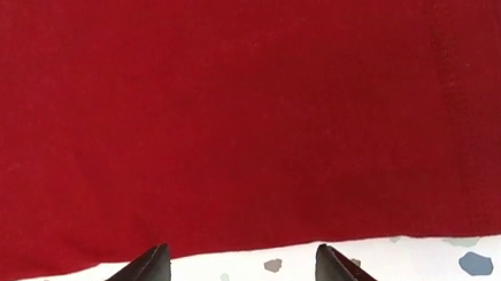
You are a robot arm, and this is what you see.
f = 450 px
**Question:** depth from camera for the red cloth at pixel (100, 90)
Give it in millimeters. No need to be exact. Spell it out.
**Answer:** two hundred twenty-one millimetres

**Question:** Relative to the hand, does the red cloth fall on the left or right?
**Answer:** left

